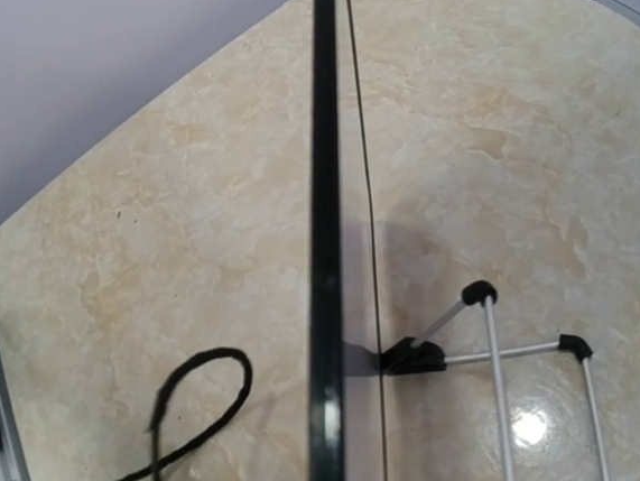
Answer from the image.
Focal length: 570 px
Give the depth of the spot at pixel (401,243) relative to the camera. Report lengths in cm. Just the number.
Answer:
45.4
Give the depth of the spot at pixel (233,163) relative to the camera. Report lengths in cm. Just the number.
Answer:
56.0
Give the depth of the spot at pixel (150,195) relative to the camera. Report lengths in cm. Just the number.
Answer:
58.1
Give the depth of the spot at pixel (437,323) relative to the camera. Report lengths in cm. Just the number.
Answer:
40.5
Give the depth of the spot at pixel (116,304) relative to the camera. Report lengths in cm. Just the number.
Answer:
52.7
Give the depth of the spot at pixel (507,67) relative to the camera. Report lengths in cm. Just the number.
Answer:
50.1
